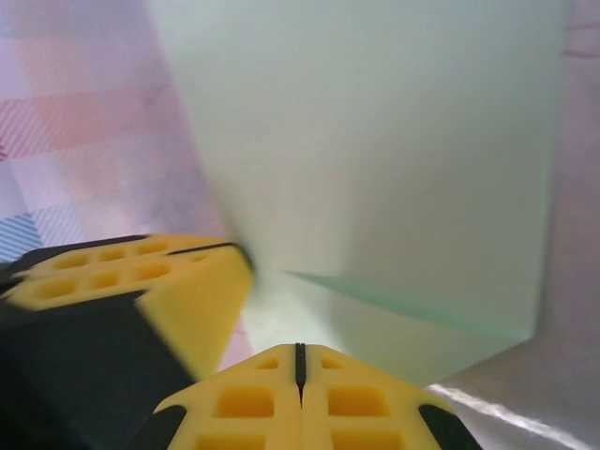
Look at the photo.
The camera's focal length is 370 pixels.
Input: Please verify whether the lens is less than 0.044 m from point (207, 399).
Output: No
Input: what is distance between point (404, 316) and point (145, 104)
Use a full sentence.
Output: The 3D distance between point (404, 316) and point (145, 104) comes to 0.125 m.
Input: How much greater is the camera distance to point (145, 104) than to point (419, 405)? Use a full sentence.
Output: The depth offset of point (145, 104) relative to point (419, 405) is 0.084 m.
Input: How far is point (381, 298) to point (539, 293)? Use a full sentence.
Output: The real-world distance between point (381, 298) and point (539, 293) is approximately 0.035 m.
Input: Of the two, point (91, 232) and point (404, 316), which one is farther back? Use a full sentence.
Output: Given point (91, 232) and point (404, 316), the farther one from the lens is point (91, 232).
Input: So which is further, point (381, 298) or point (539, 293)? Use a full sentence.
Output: Comparing point (539, 293) and point (381, 298), the more distant object is point (381, 298).
